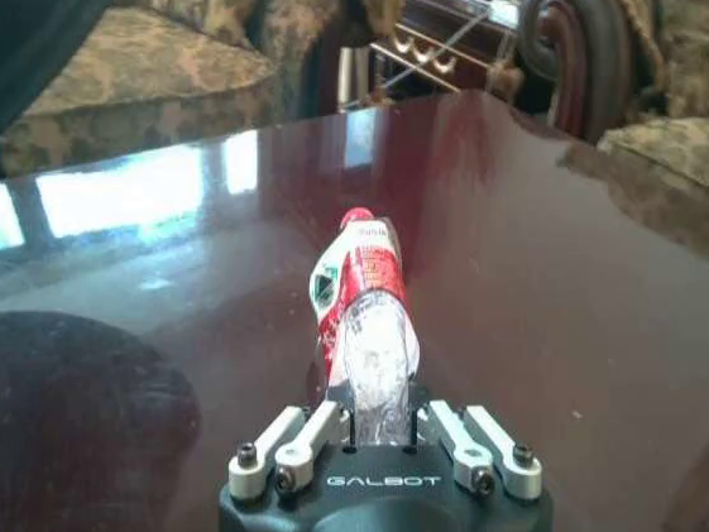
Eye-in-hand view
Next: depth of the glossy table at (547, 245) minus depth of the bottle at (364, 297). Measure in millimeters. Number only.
239
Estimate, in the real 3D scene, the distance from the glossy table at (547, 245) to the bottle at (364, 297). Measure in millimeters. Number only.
316
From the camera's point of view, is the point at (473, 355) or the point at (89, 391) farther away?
point at (473, 355)
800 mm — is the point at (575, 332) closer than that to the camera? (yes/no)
yes
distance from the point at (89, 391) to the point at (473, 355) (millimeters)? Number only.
273
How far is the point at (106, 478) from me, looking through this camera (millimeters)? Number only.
228
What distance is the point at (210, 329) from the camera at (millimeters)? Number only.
310
